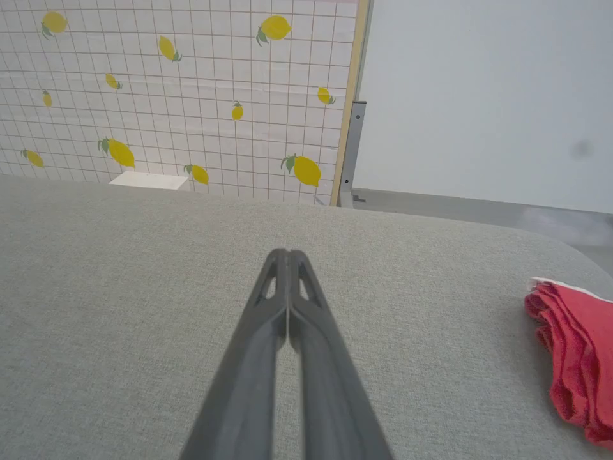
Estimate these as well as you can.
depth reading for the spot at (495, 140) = 104.6 cm
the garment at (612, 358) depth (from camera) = 21.7 cm
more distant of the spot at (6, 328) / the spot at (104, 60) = the spot at (104, 60)
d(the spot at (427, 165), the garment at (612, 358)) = 96.2 cm
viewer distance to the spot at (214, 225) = 37.7 cm
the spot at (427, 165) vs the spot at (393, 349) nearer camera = the spot at (393, 349)
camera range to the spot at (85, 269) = 28.6 cm
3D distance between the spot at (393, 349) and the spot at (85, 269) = 28.9 cm
